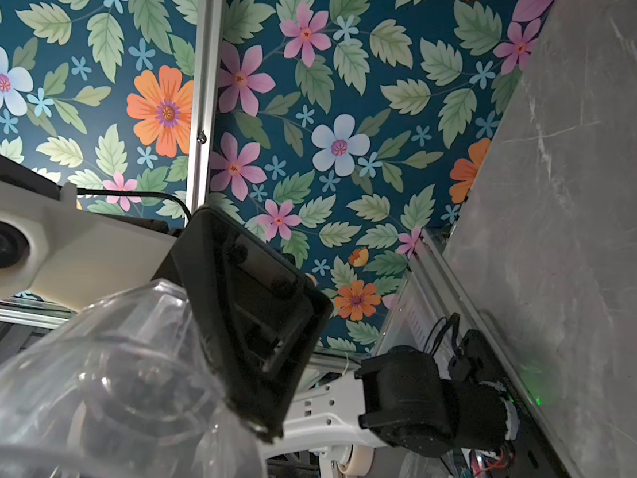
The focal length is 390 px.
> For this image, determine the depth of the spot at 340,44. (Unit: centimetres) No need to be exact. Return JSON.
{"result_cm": 55}
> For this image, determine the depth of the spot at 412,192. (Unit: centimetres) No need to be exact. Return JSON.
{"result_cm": 66}
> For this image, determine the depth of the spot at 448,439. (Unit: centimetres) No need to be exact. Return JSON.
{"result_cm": 38}
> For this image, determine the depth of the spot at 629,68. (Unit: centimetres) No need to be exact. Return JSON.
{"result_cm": 38}
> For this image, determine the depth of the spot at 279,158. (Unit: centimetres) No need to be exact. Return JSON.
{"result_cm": 62}
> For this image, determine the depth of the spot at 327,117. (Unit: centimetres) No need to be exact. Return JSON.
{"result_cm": 60}
